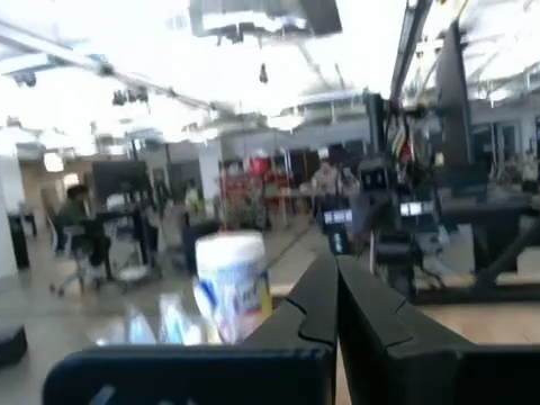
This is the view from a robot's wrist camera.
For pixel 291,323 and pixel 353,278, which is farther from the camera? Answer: Pixel 353,278
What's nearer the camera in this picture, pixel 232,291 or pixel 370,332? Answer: Pixel 370,332
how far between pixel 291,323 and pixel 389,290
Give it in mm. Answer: 26 millimeters
